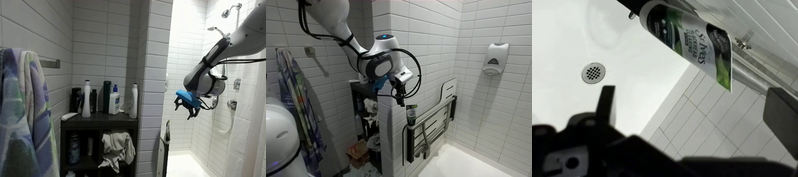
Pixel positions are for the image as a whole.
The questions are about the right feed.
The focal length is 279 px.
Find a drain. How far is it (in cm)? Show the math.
Position in the image: (593, 73)
Endpoints: (581, 73), (605, 73)
Apparent size = 605 - 581 = 24 px
Real size ≈ 11.7 cm
Distance = focal length · real size / apparent size = 279 · 11.7 / 24 = 136.0 cm
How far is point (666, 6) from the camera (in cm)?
37.1
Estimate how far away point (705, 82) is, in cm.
148.5
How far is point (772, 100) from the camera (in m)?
0.155
